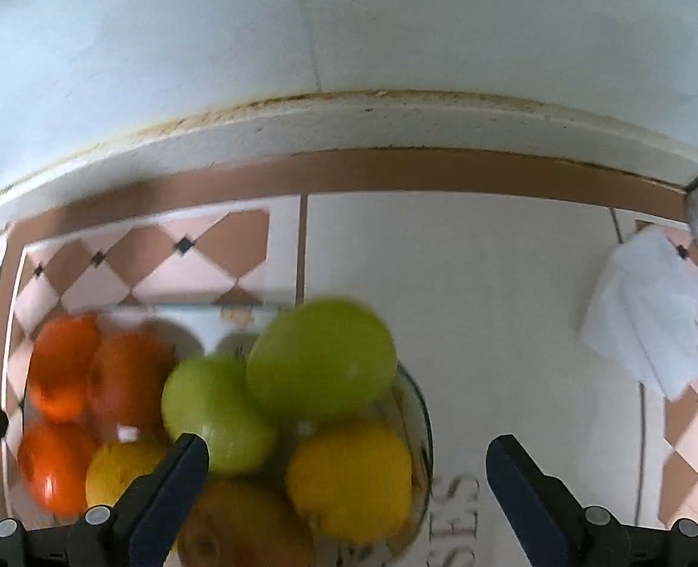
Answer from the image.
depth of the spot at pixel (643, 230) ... 208 millimetres.
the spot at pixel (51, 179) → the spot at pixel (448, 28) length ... 311 millimetres.
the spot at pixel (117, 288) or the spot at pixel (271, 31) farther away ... The spot at pixel (117, 288).
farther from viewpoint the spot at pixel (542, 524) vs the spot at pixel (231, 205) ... The spot at pixel (231, 205).
